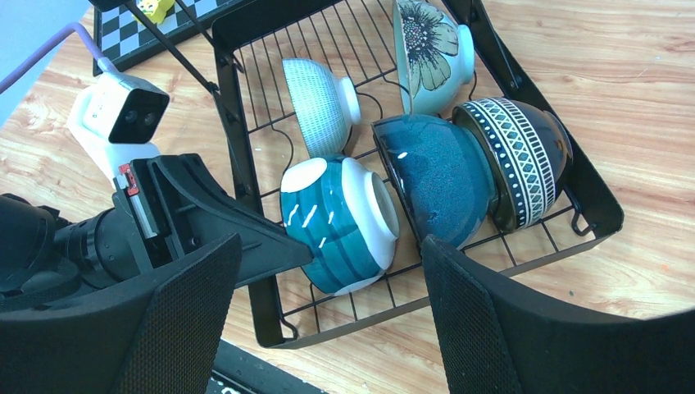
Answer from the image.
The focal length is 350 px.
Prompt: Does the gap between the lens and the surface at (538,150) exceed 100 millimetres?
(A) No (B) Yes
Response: B

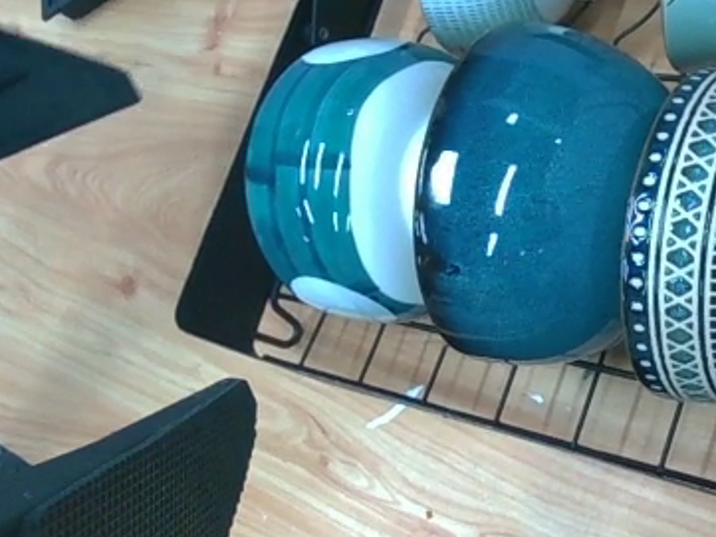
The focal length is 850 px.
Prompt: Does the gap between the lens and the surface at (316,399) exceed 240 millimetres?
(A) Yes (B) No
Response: A

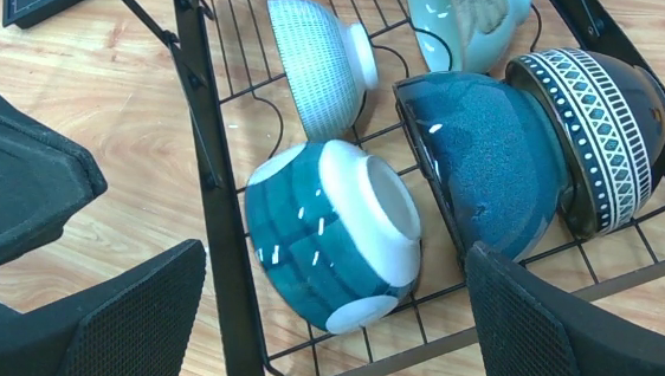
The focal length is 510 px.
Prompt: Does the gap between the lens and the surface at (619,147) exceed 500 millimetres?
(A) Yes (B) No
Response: B

